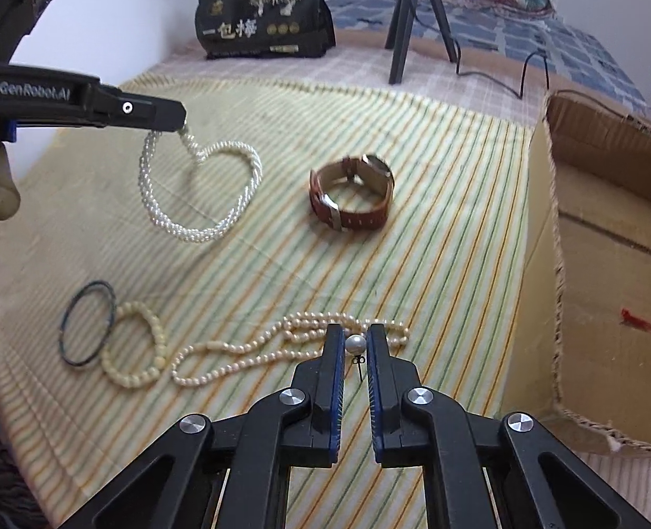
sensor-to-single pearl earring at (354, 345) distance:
12.6 cm
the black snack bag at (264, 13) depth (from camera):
37.9 cm
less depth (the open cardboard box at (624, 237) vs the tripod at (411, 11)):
The open cardboard box
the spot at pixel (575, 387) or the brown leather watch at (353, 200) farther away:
The brown leather watch at (353, 200)
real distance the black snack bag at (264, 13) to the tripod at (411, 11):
22.8 cm
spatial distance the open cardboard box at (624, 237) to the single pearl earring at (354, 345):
23.1 cm
